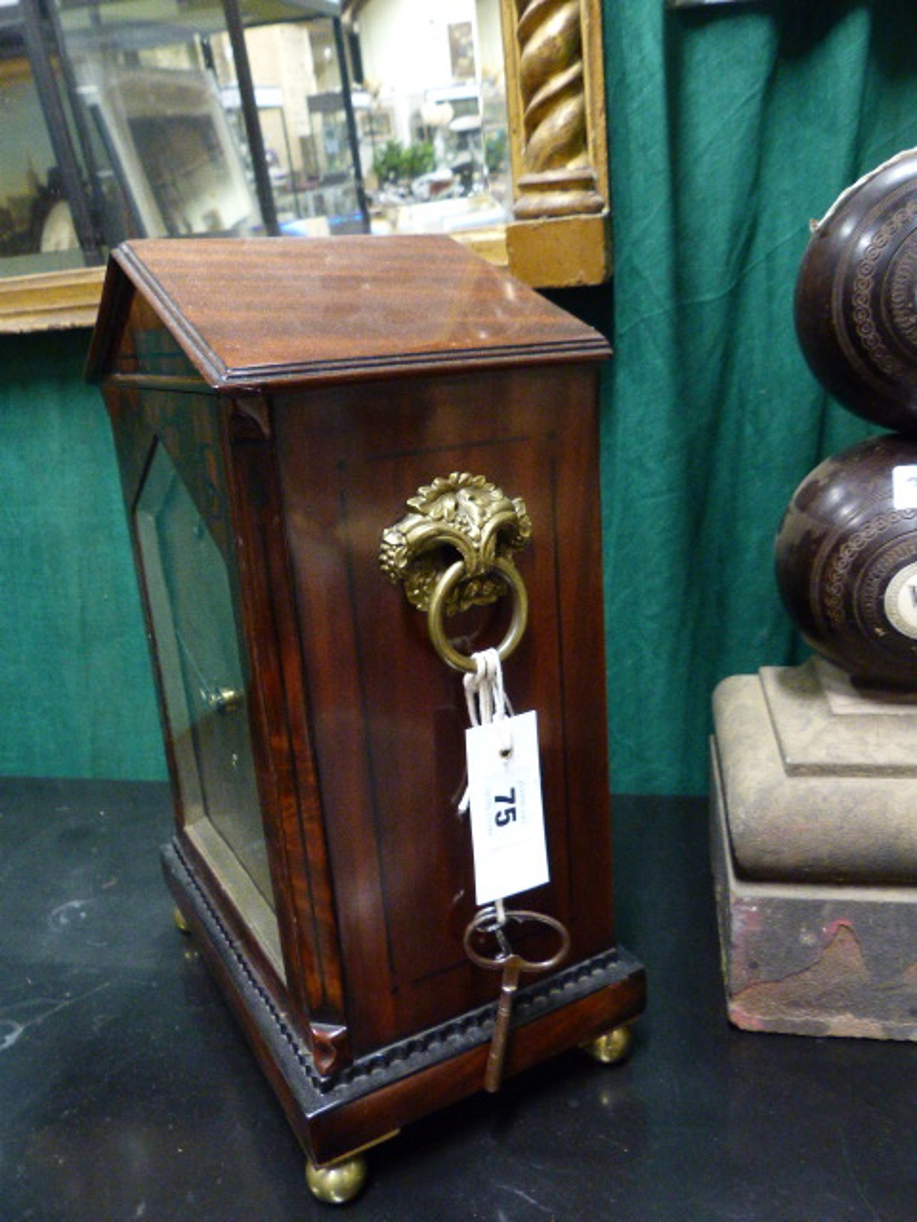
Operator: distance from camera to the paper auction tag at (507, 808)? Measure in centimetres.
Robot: 57.4 centimetres, roughly.
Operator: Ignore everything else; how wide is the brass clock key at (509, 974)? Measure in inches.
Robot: Around 1.4 inches, I'd say.
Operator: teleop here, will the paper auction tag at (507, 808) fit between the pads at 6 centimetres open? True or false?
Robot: True.
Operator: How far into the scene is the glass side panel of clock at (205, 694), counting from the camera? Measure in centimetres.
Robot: About 65.5 centimetres.
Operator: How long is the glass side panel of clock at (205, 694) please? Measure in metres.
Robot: Estimated 0.242 metres.
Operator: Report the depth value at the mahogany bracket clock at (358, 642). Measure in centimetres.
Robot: Around 54.0 centimetres.
